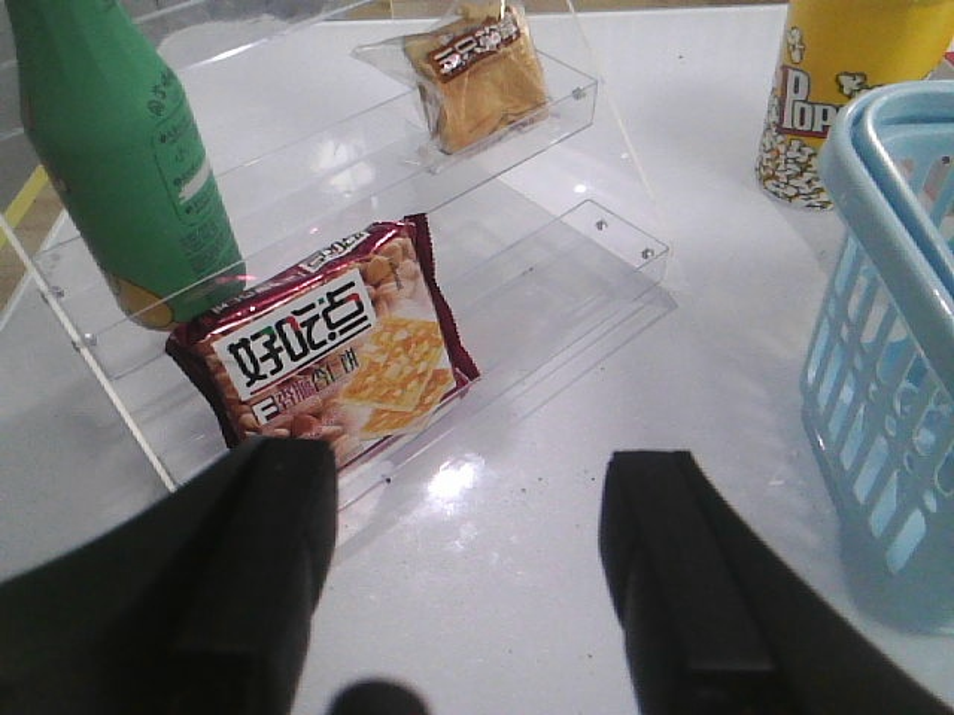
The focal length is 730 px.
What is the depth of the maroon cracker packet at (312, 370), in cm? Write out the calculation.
Actual size ~ 13.6 cm
Edges: (219, 421), (443, 300)
Size in the image = sqrt((443 - 219)**2 + (421 - 300)**2) = 255 px
Distance from the camera = focal length * actual size / size in the image = 730 * 13.6 / 255 = 38.9 cm
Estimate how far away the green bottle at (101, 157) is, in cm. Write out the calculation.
Actual size ~ 6.5 cm
Edges: (52, 183), (189, 111)
Size in the image = sqrt((189 - 52)**2 + (183 - 111)**2) = 155 px
Distance from the camera = focal length * actual size / size in the image = 730 * 6.5 / 155 = 30.6 cm
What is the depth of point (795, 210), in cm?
58.2
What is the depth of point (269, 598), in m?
0.079
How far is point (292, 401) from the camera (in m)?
0.370
